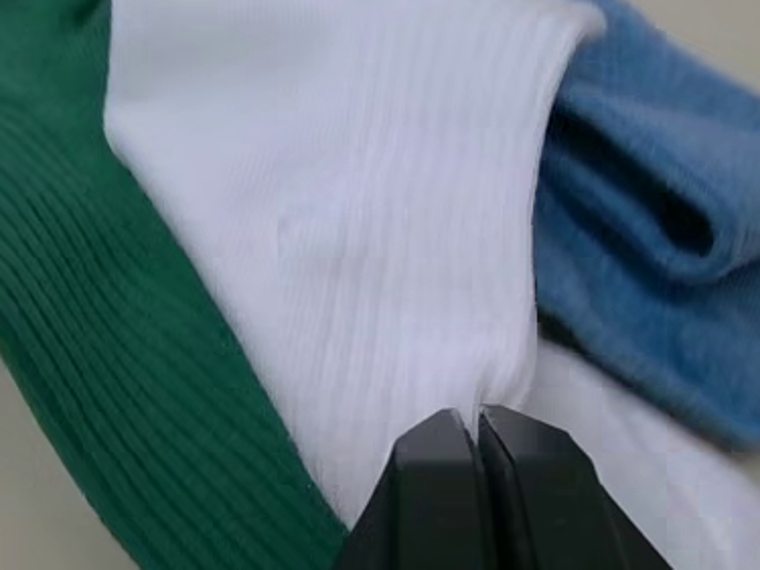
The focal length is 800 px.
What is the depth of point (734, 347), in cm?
14.9
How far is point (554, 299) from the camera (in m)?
0.135
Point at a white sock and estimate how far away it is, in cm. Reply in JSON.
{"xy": [333, 90], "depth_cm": 14.0}
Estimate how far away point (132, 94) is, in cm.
14.1
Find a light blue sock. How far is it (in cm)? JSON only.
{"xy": [694, 207], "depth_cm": 14.7}
